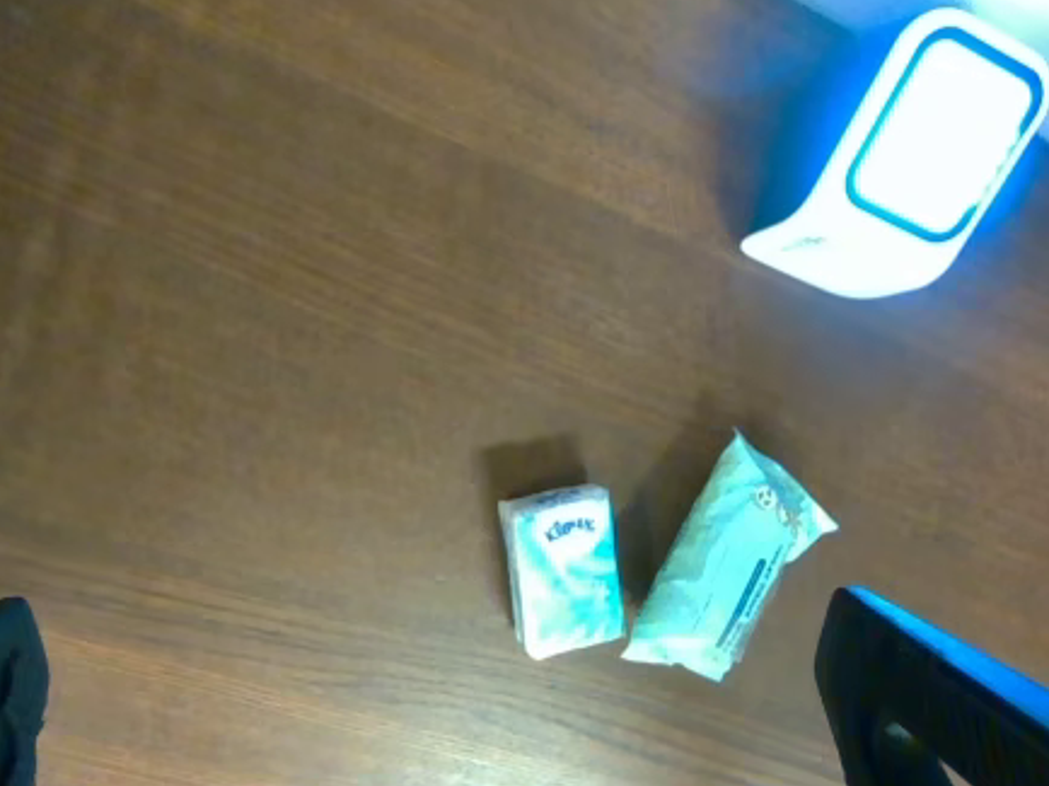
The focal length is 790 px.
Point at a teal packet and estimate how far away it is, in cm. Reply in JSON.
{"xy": [755, 526], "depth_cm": 40.0}
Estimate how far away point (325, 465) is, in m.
0.383
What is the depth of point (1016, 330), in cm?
47.8
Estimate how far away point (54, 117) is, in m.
0.347
